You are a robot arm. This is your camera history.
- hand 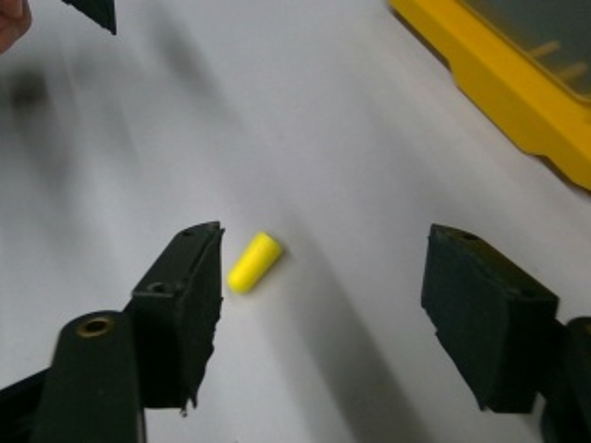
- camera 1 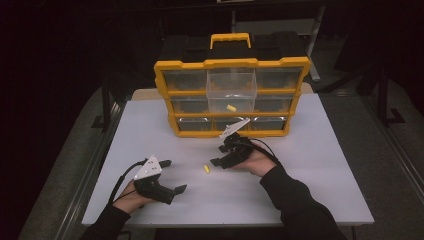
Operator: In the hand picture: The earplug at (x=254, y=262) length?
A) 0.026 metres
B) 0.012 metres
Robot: A
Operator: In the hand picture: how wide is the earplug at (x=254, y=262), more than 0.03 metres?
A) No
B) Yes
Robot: A
